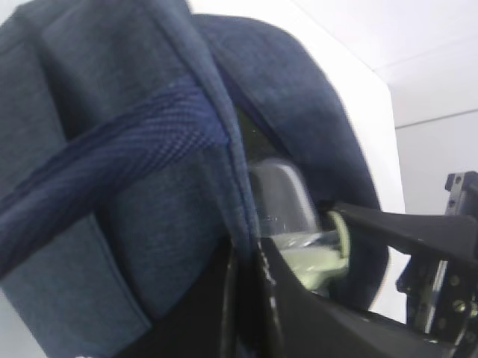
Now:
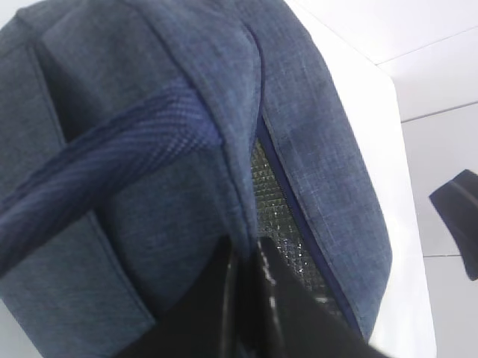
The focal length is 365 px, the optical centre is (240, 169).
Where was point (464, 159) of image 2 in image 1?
[456, 168]
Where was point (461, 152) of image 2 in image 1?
[453, 160]
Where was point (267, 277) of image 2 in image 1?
on the gripper
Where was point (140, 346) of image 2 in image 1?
on the gripper
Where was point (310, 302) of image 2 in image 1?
on the gripper
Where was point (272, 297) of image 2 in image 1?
on the gripper
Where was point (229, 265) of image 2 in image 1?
on the gripper
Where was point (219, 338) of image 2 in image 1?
on the gripper
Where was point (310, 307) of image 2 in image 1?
on the gripper
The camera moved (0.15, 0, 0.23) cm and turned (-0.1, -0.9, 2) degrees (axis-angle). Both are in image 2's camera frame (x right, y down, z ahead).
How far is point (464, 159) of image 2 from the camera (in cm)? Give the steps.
Match in image 1: (456, 168)
Lens distortion: small
With the camera's turn undone = (456, 168) rotated by (0.1, 0.9, -2) degrees = (464, 160)
Disparity in y = 160 - 159 = 1 px, too small to triangulate
Depth by eye ~ 76.3 cm
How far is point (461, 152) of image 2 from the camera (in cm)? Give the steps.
Match in image 1: (453, 160)
Lens distortion: small
With the camera's turn undone = (453, 160) rotated by (0.1, 0.9, -2) degrees = (460, 152)
Disparity in x = 460 - 461 = -1 px, too small to triangulate
Depth by eye ~ 76.6 cm
